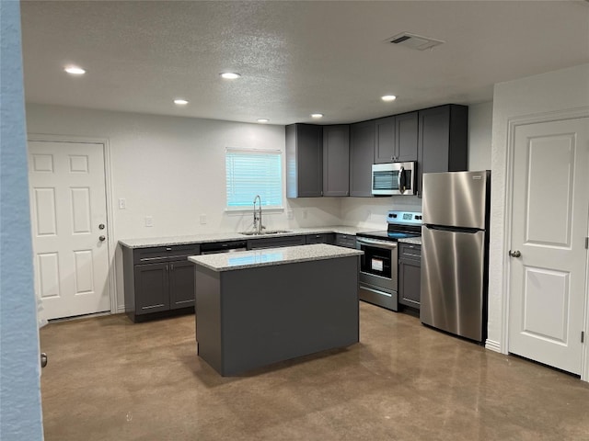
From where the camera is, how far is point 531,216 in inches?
141

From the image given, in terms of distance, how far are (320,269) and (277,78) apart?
1.66m

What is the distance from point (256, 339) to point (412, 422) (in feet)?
4.36

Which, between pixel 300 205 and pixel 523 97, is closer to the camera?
pixel 523 97

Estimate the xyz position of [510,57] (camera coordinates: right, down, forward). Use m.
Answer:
(1.52, -1.15, 3.01)

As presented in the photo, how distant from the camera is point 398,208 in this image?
5.80 metres

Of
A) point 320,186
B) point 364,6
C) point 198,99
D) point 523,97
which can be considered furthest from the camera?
point 320,186

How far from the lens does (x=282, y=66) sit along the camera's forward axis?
3.18 m

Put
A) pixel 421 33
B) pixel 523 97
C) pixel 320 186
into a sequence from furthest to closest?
1. pixel 320 186
2. pixel 523 97
3. pixel 421 33

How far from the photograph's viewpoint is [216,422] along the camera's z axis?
2.74 metres

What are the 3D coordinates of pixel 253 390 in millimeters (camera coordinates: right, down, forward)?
(-303, 1254, 3164)

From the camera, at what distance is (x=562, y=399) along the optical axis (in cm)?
301

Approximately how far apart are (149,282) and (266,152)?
98.1 inches

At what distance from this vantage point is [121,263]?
5090 mm

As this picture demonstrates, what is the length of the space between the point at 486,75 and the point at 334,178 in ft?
9.77

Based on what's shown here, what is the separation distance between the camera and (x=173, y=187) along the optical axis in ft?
17.8

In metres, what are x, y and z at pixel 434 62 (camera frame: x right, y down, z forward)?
(1.03, -1.16, 3.13)

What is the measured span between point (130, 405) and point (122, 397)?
0.50ft

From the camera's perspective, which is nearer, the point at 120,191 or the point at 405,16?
the point at 405,16

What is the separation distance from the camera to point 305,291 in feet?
12.0

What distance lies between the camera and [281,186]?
249 inches

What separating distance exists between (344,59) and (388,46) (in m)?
0.37

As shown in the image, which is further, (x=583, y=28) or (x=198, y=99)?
(x=198, y=99)
